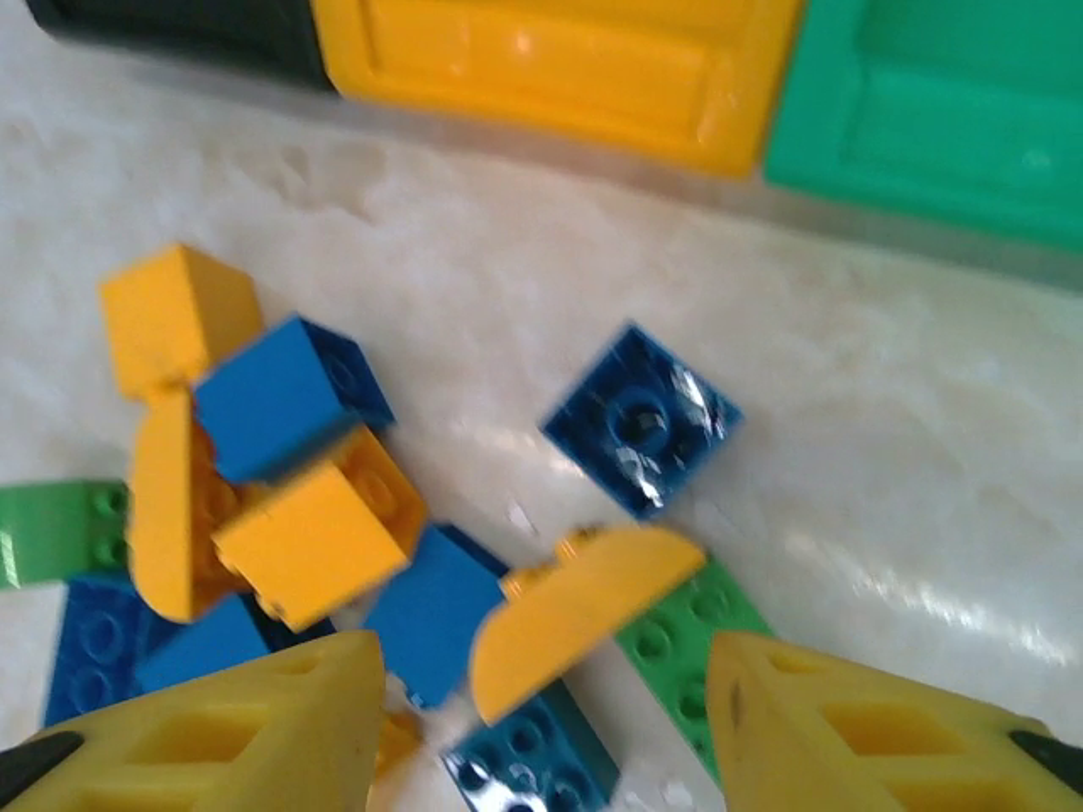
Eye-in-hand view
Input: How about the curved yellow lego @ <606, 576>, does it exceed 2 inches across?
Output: No.
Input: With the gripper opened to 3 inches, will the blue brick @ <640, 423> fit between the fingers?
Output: Yes.
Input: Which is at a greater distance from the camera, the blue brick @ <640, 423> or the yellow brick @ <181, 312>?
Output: It would be the yellow brick.
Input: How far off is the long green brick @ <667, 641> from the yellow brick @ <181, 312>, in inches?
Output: Estimated: 6.3 inches.
